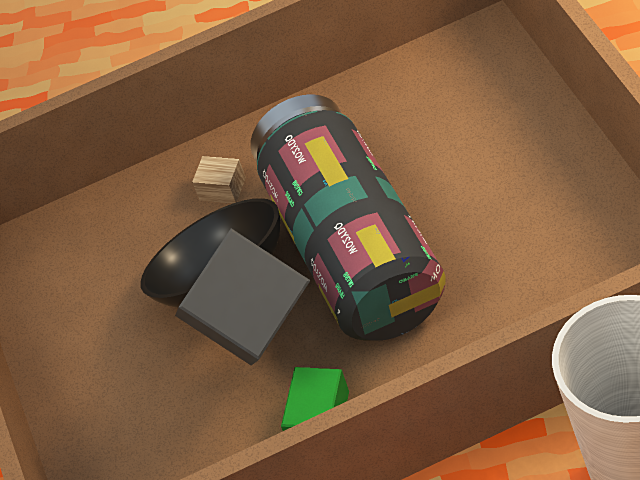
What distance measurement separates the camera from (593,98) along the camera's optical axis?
3.132 feet

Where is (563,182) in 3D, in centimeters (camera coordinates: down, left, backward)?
(-3.4, -14.4, -94.8)

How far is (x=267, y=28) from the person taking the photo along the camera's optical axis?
0.989m

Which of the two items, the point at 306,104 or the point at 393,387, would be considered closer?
the point at 393,387

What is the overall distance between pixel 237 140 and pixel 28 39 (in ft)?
0.654

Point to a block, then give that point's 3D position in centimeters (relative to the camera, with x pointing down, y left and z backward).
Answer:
(219, 179), at (-3.7, 6.1, -98.0)

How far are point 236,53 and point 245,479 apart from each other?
30.8 cm

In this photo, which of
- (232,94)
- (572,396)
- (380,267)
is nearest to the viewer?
(572,396)

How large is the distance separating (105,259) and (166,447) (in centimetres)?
14.6

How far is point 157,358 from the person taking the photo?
3.049ft

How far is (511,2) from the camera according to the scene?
3.390 ft

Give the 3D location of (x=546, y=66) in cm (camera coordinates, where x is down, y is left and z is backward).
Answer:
(-10.9, -14.2, -100.7)

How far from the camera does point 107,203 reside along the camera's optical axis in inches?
39.81

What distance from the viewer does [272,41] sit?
0.998 metres

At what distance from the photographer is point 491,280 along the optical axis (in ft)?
3.004

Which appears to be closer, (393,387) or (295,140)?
(393,387)

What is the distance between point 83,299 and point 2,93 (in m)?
0.202

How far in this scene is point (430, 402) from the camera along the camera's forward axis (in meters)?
0.811
